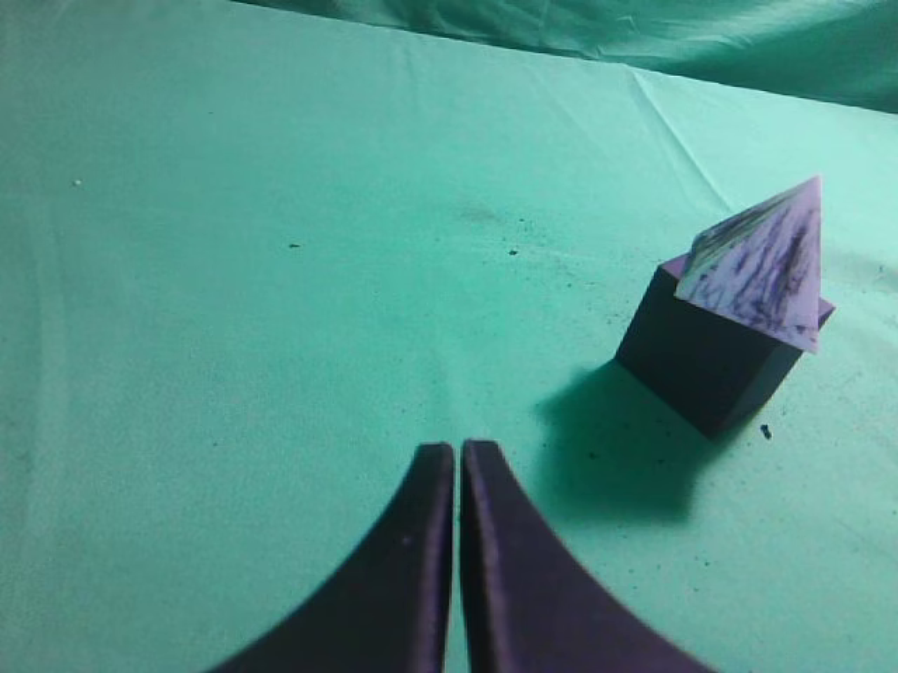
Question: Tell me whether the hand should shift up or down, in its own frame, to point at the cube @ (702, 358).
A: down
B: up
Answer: A

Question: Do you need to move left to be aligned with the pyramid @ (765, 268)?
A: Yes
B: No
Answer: B

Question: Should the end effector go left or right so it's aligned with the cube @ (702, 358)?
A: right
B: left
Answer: A

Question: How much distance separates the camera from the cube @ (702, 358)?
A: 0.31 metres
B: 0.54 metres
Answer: A

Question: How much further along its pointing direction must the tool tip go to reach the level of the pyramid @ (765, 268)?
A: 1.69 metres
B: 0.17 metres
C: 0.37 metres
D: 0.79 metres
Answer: B

